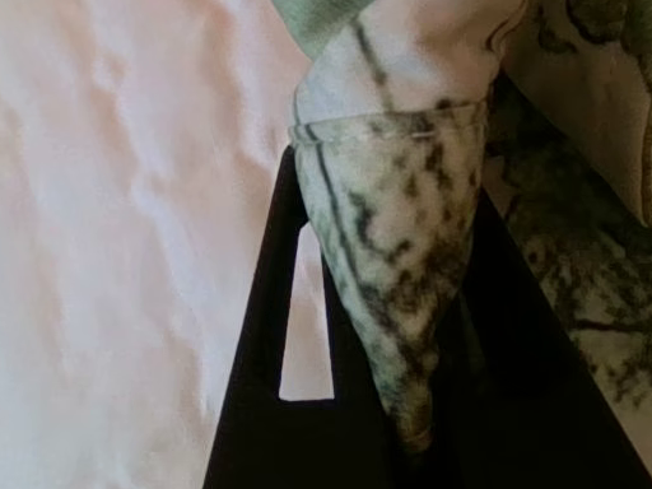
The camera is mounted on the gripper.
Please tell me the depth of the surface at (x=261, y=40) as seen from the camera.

Close to 38.6 cm.

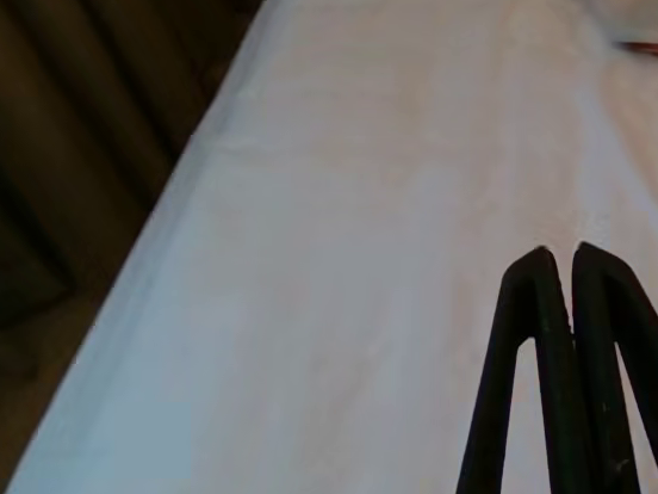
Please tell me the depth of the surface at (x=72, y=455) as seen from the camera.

Close to 52.8 cm.

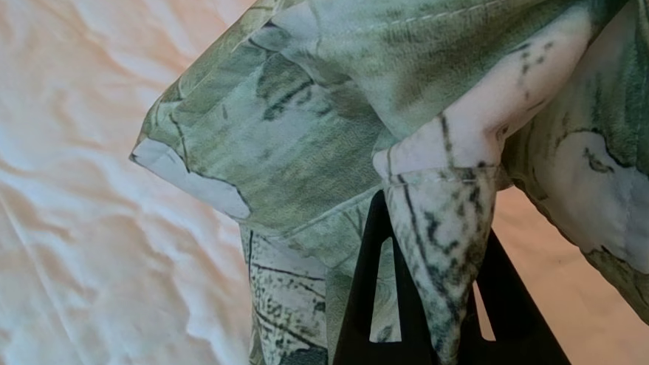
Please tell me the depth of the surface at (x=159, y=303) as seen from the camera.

Close to 40.3 cm.

